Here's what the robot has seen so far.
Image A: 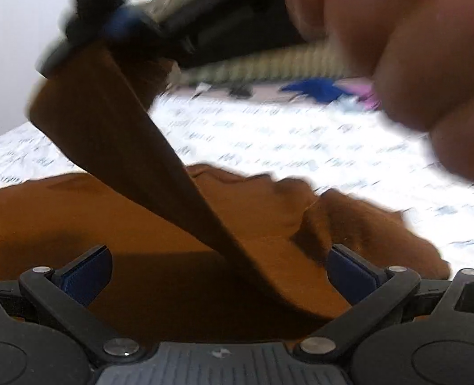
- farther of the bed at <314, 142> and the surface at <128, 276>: the bed at <314, 142>
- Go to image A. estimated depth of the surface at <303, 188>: 36 centimetres
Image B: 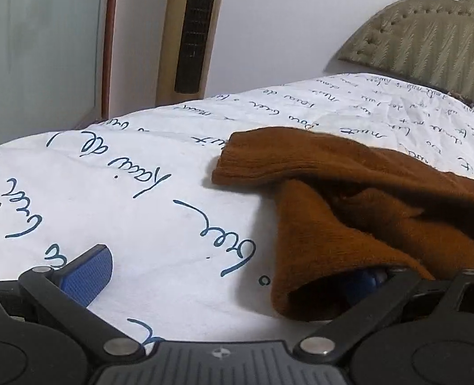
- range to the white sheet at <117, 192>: 16 centimetres
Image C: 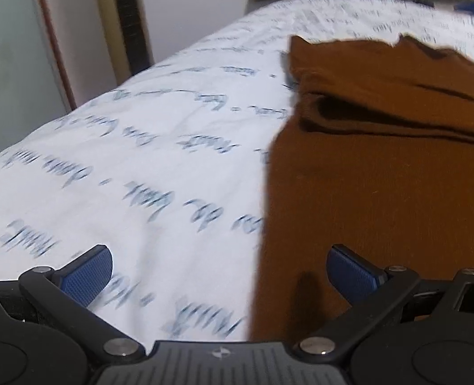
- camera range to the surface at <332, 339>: 7 centimetres
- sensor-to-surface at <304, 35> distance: 45 centimetres
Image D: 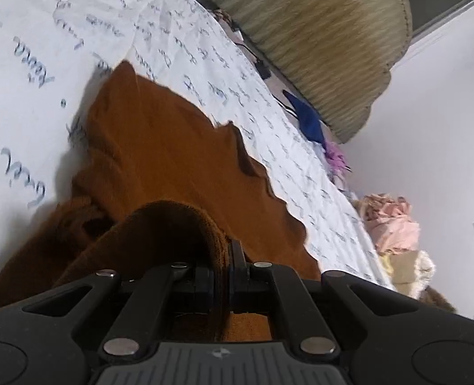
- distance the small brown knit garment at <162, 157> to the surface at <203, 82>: 20 centimetres
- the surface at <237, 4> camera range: 112 centimetres
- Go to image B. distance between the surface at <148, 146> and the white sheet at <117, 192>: 5 centimetres
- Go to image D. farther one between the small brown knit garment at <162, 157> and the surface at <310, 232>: the surface at <310, 232>
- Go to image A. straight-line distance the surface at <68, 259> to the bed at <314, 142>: 41 centimetres
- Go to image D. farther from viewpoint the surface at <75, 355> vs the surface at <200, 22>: the surface at <200, 22>
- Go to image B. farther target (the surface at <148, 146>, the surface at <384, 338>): the surface at <148, 146>
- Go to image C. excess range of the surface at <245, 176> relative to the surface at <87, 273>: 12 centimetres
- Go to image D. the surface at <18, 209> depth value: 15 centimetres
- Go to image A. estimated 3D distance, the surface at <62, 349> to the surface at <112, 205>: 27 centimetres
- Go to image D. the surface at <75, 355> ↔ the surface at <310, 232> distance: 54 centimetres
